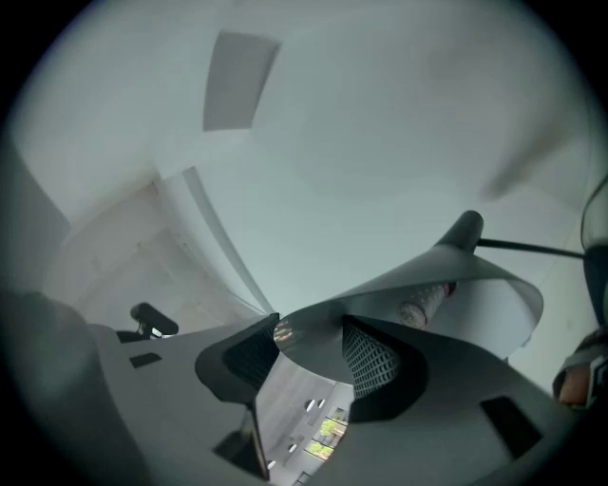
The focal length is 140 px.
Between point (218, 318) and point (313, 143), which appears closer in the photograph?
point (313, 143)

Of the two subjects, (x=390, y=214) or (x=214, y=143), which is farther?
(x=214, y=143)

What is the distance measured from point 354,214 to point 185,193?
754 mm

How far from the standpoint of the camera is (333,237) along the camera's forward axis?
365mm

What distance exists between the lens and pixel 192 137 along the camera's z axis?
1.194 ft

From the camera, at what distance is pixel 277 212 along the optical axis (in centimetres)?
40.8

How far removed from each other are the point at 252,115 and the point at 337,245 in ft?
1.24

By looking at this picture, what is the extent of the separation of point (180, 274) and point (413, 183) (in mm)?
1906

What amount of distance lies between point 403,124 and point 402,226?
0.19 meters

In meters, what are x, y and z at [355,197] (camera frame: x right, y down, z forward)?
(0.100, -0.093, 0.276)

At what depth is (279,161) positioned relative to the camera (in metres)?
0.30

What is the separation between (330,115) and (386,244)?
0.29 metres

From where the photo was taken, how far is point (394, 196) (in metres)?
0.23

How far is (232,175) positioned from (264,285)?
2.101ft

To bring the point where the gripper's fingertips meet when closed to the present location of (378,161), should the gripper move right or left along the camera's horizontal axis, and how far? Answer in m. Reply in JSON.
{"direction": "right", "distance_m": 0.132}

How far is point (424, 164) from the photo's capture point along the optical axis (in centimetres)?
17.8

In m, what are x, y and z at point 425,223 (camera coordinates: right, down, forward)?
(0.231, -0.038, 0.231)

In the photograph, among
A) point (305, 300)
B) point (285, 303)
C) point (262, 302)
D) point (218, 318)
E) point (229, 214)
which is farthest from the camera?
point (218, 318)

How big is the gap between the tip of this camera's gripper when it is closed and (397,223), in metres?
0.26

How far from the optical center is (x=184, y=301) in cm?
128.4

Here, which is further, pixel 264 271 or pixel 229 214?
pixel 264 271

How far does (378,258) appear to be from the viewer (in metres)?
0.33

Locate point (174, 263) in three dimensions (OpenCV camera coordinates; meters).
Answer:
(-1.369, 0.211, 1.151)

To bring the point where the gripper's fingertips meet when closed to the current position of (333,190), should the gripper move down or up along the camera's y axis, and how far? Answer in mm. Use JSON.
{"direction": "up", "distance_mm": 165}

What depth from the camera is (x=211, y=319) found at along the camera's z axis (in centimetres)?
163.2

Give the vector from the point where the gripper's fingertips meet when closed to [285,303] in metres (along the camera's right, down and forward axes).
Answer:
(-0.126, 0.323, 0.737)

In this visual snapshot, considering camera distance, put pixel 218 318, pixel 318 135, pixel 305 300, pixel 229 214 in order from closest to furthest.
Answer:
pixel 318 135 < pixel 229 214 < pixel 305 300 < pixel 218 318
